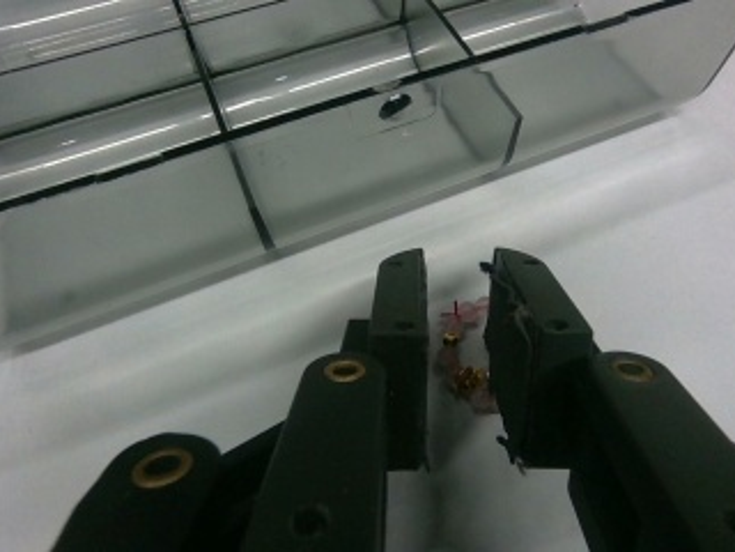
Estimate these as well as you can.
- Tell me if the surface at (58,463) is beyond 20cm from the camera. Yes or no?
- no
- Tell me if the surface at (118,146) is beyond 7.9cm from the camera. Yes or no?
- yes
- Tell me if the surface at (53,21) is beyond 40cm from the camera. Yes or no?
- no
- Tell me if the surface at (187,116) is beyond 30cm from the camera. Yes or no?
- no
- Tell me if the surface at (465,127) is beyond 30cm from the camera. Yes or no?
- no
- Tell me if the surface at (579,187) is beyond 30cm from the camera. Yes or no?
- no
